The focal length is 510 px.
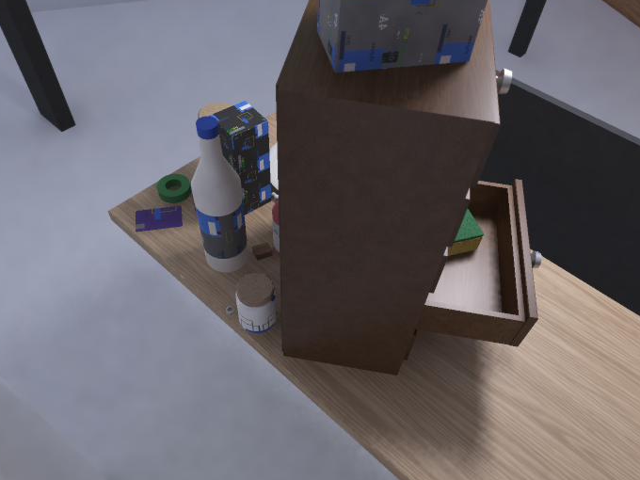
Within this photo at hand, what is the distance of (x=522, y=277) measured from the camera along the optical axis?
716 mm

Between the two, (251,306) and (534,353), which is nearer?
(251,306)

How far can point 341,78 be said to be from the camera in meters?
0.454

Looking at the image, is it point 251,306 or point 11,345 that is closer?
point 251,306

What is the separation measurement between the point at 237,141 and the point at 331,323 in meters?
0.354

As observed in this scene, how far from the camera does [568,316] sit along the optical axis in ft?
2.932

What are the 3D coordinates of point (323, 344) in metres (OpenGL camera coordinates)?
(0.005, -0.157, -0.770)

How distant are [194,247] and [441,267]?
1.667 ft

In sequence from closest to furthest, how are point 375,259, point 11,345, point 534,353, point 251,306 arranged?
point 375,259, point 251,306, point 534,353, point 11,345

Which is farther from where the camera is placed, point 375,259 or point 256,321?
point 256,321

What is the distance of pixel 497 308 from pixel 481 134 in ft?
1.316

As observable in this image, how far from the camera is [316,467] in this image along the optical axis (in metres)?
1.610

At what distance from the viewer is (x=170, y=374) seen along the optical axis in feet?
5.857

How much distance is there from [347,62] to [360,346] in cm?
43.9

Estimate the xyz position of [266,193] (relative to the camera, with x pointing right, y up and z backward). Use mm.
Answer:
(-104, 91, -1009)

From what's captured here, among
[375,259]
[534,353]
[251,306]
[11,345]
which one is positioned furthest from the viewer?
[11,345]

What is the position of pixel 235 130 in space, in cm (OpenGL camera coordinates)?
(-14.1, 18.3, -86.0)

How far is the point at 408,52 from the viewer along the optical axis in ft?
1.506

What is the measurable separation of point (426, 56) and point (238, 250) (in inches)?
20.49

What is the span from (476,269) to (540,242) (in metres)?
0.494

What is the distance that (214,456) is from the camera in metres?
1.619

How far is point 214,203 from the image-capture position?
78.2 centimetres

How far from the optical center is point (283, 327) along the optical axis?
750 millimetres
